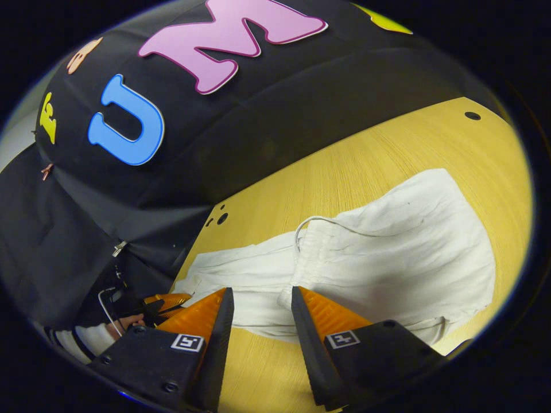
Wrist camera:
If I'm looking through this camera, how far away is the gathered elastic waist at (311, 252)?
Looks like 25.8 cm.
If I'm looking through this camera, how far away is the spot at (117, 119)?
Looks like 31.8 cm.
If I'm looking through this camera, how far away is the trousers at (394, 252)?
Looks like 17.9 cm.
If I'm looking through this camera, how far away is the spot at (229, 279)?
Looks like 34.7 cm.
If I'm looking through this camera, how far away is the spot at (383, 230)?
Looks like 20.9 cm.
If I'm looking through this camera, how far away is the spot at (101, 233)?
Looks like 60.8 cm.
